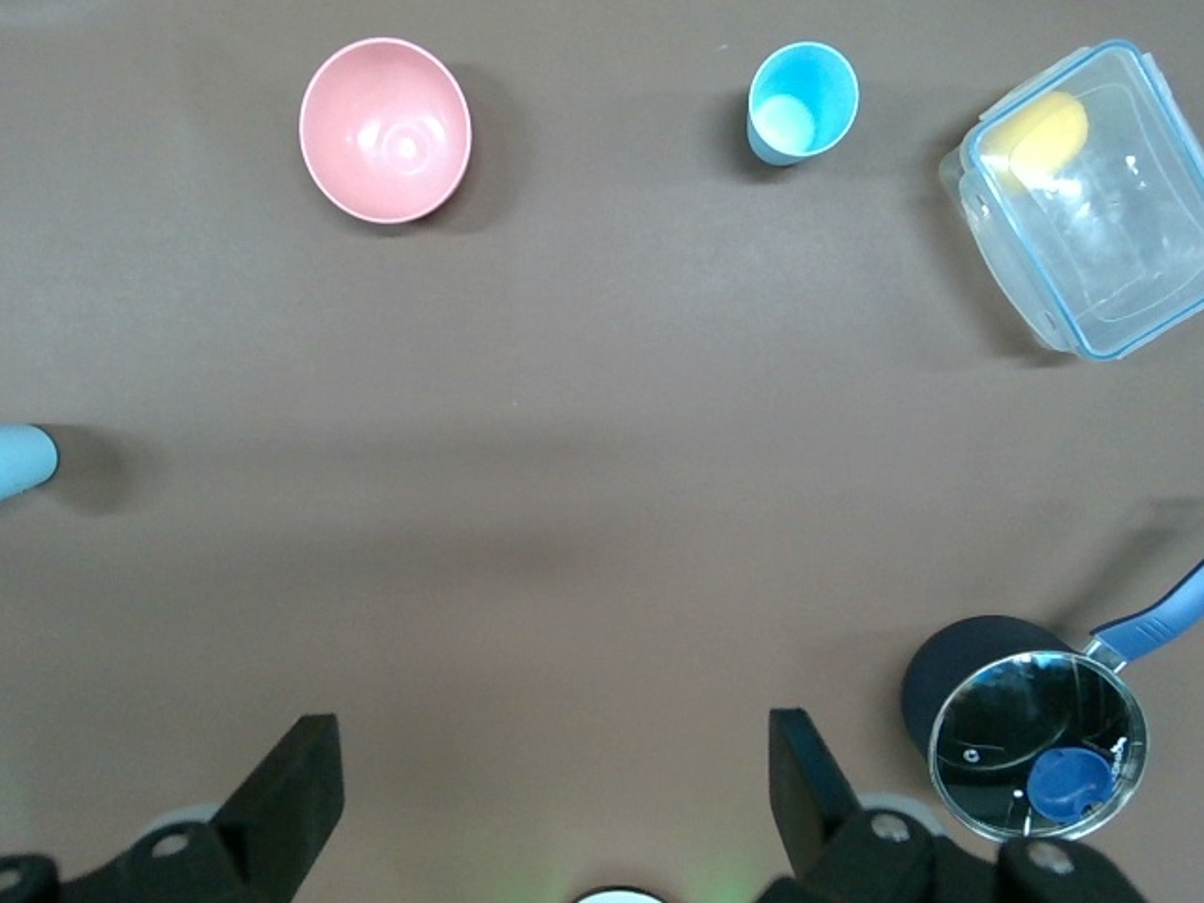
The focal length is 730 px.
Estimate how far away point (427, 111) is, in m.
0.59
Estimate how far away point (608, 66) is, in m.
0.59
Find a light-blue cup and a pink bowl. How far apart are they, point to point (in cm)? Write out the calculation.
Light-blue cup: pixel (804, 95), depth: about 57.1 cm
Pink bowl: pixel (386, 126), depth: about 59.6 cm
Difference in the image plane: about 33.7 cm
Depth difference = 59.6 - 57.1 = 2.5 cm
Distance = sqrt(difference in the image plane^2 + depth difference^2) = sqrt(33.7^2 + 2.5^2) = 33.8 cm
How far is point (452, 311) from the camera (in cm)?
62.9
